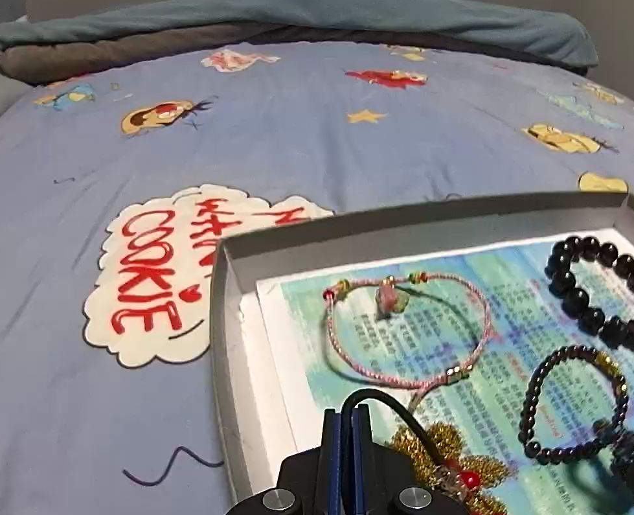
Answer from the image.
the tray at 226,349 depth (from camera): 14.8 cm
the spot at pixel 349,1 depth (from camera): 85.9 cm
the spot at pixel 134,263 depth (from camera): 21.8 cm
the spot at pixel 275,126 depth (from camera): 39.6 cm
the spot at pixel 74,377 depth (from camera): 15.7 cm
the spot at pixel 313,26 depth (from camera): 85.9 cm
